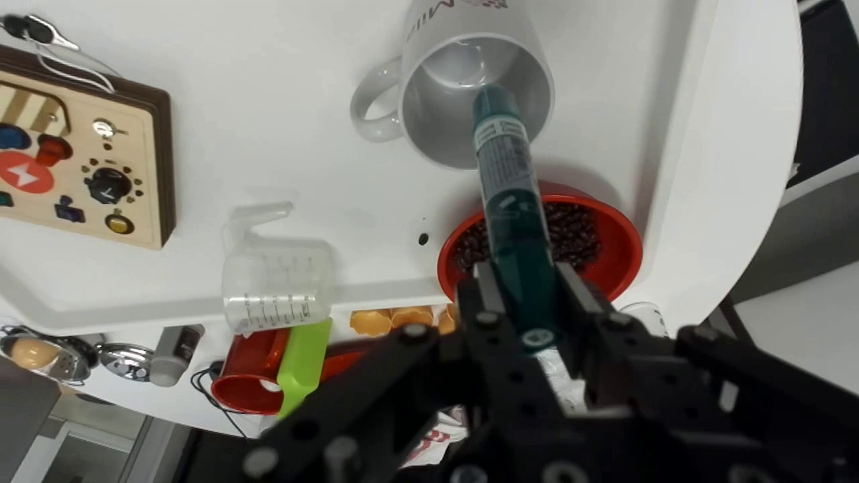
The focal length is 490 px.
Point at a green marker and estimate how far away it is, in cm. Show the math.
Pixel: (513, 208)
Endpoints: (486, 223), (543, 214)
Size in the image = √((543 − 486)² + (223 − 214)²) = 58 px
Actual size ≈ 2.0 cm
Depth = focal length × actual size / size in the image = 490 × 2.0 / 58 = 16.9 cm
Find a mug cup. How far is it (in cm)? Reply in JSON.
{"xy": [437, 108], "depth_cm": 31.6}
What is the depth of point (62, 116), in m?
0.35
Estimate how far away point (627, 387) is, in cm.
10.4
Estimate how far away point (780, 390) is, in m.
0.10
